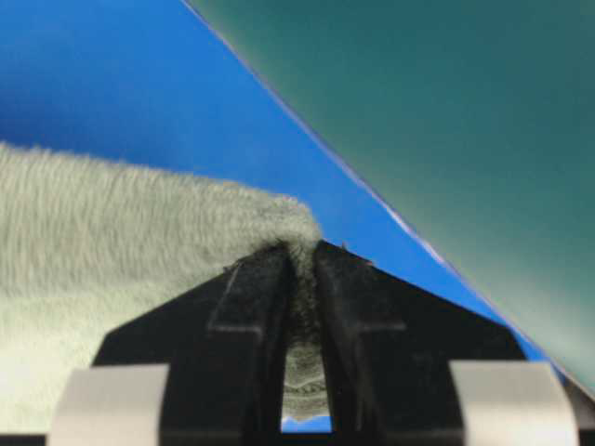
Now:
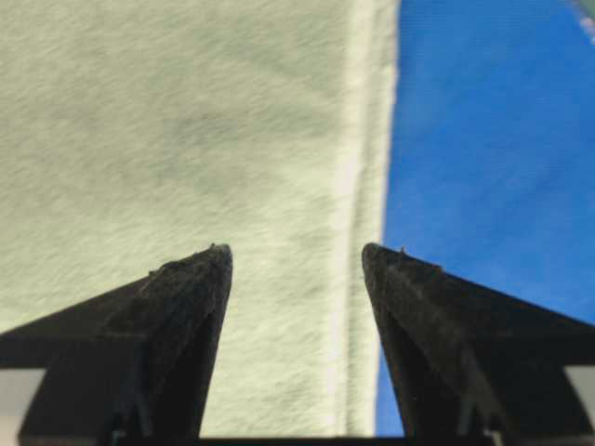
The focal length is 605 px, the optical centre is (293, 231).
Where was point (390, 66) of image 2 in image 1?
hidden
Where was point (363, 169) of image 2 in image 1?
hidden
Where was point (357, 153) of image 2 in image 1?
hidden
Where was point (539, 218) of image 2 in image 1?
hidden
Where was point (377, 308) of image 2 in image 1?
on the gripper
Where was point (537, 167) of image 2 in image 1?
hidden
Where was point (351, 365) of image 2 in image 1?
out of view
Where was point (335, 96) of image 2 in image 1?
hidden
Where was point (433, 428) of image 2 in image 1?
on the gripper
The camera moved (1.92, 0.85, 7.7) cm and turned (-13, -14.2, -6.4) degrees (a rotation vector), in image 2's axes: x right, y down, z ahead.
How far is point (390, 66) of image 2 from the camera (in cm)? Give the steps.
Same point in image 1: hidden, so can't triangulate
Estimated depth ≈ 25.1 cm
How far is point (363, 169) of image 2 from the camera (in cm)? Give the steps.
Same point in image 1: hidden, so can't triangulate
Estimated depth ≈ 25.5 cm
